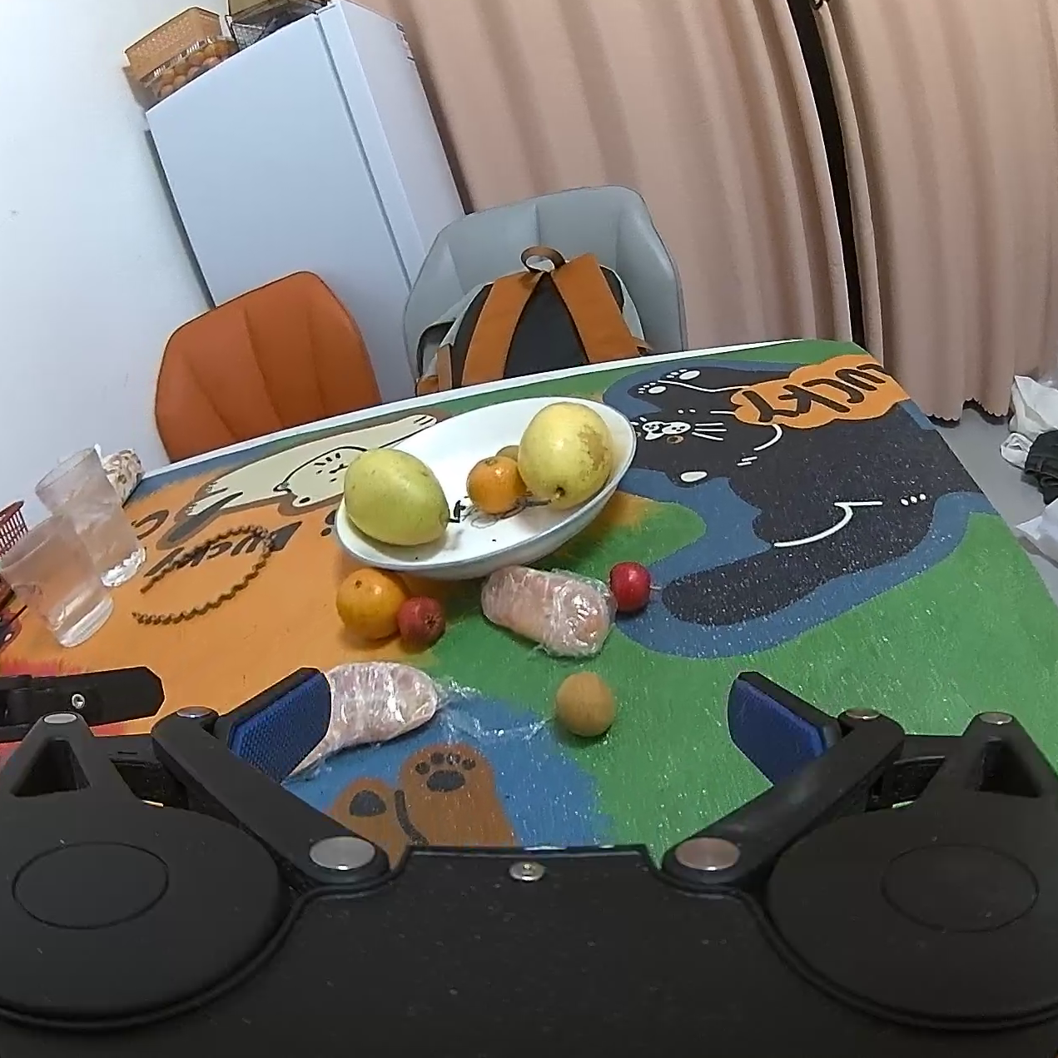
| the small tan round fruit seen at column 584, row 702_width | 0.026 m. |
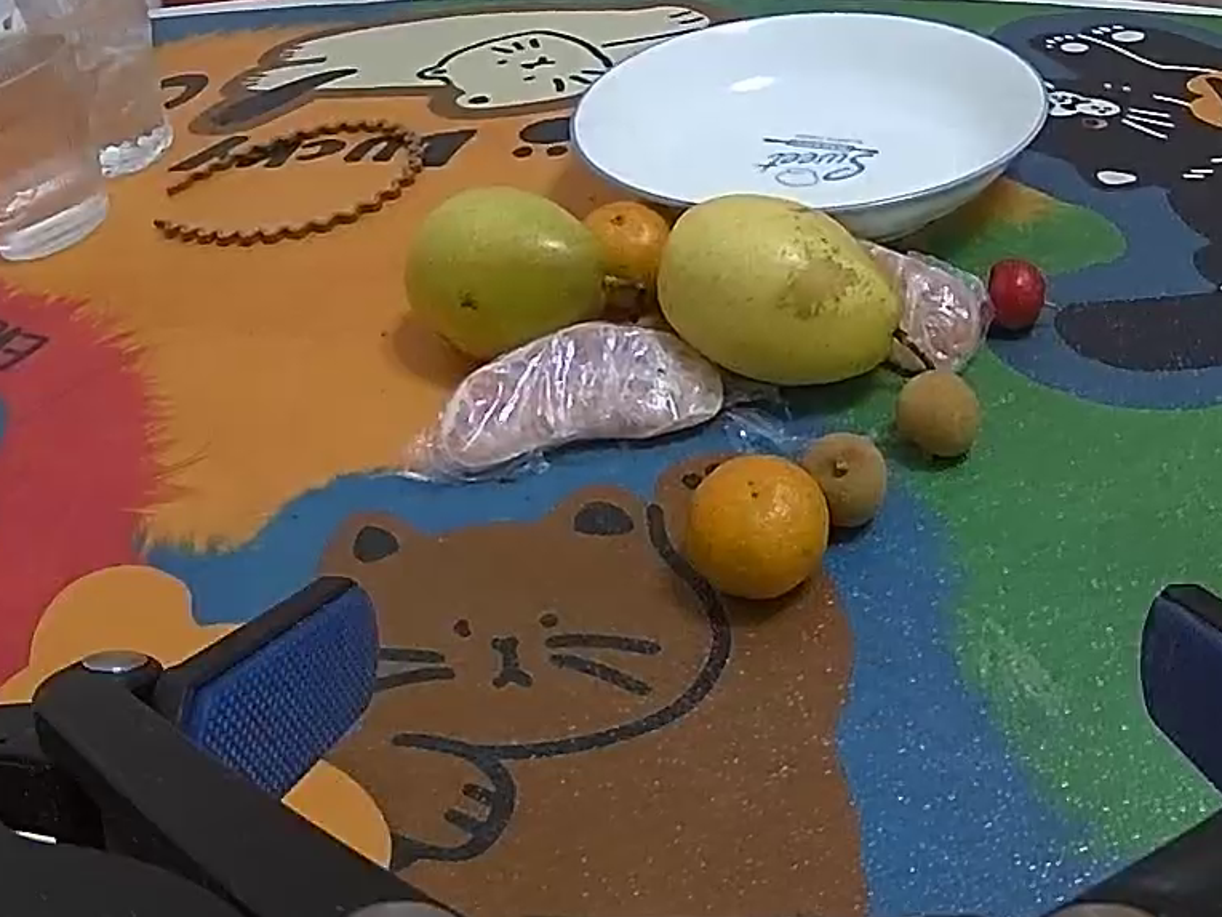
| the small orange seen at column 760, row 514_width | 0.039 m. |
